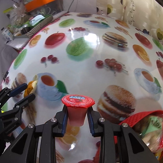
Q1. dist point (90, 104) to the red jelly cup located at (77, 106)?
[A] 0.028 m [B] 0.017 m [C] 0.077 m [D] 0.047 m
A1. [B]

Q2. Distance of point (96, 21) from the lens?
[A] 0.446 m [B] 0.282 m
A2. [B]

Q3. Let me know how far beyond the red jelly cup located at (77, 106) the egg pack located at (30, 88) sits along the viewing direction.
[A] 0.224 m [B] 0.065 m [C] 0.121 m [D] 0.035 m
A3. [B]

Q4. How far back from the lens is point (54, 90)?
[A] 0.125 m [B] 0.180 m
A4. [B]

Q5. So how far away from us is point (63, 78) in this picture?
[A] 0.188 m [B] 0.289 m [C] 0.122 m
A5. [A]

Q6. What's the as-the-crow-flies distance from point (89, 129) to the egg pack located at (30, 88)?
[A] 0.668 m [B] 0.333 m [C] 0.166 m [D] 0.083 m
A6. [C]

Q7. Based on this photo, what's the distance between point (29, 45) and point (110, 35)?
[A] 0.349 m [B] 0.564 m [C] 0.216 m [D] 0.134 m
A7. [A]

